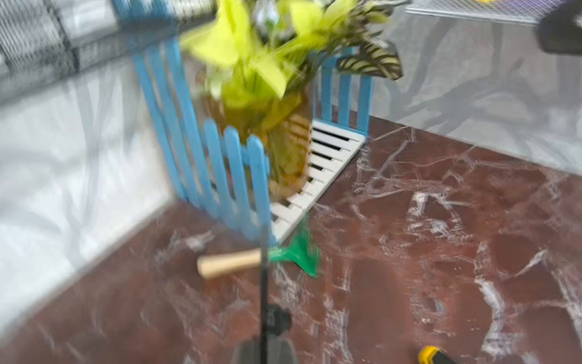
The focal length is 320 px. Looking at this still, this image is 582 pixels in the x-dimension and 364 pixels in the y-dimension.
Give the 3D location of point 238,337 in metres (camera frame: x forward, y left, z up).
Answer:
(0.367, 0.061, -0.164)

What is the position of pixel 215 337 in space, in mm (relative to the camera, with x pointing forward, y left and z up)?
(369, 88, -167)

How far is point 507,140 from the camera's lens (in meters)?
0.606

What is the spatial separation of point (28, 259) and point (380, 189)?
0.507m

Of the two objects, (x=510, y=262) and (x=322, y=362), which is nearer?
(x=322, y=362)

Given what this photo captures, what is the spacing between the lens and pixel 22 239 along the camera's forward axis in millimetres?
393

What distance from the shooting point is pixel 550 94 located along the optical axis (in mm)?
570

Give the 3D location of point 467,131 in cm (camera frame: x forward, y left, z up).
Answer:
(62.7, -32.1, 8.7)

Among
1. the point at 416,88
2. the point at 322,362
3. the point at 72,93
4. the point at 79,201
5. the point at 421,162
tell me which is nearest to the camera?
the point at 322,362

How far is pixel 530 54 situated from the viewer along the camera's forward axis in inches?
21.94

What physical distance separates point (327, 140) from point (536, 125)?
0.363 m

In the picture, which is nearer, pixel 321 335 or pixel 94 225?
pixel 321 335

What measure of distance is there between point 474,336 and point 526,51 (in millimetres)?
447

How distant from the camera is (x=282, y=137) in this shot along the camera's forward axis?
0.440m

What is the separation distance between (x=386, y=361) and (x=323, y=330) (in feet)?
0.223

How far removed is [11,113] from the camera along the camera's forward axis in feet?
1.145

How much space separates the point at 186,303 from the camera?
0.403 m

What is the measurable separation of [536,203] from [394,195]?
18.1cm

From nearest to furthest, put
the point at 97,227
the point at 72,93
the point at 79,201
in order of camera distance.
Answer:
1. the point at 72,93
2. the point at 79,201
3. the point at 97,227

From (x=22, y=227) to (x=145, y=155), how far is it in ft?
0.613

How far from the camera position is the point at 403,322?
368 millimetres

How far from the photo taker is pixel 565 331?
35.0 cm

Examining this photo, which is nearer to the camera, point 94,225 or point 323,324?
point 323,324
